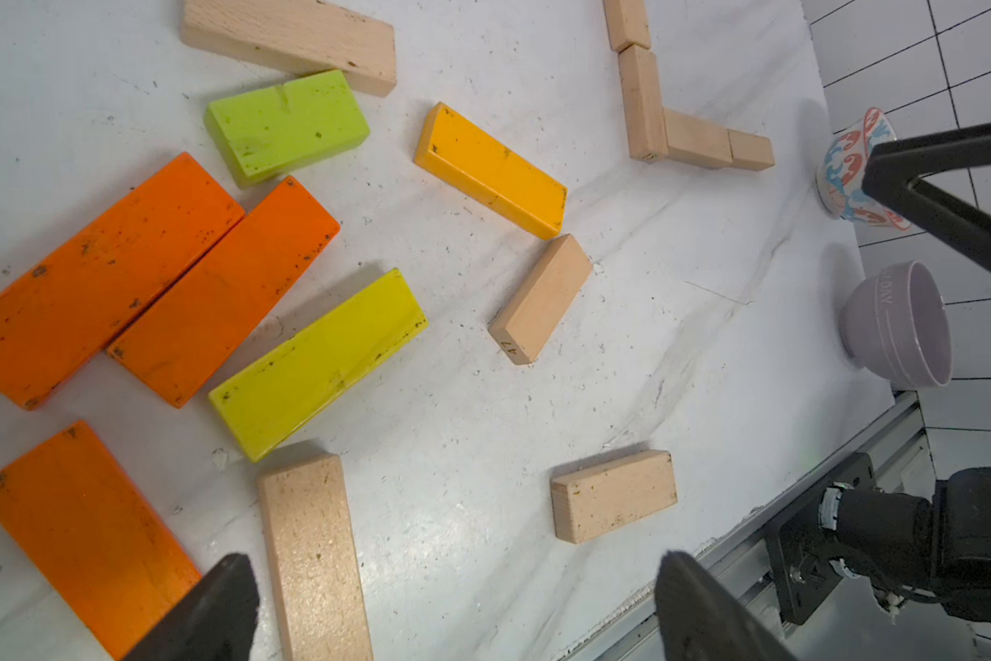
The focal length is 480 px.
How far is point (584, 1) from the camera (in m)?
0.342
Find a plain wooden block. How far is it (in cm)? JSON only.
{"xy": [318, 583], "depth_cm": 17.9}
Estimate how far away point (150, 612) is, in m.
0.151
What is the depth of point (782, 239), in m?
0.458
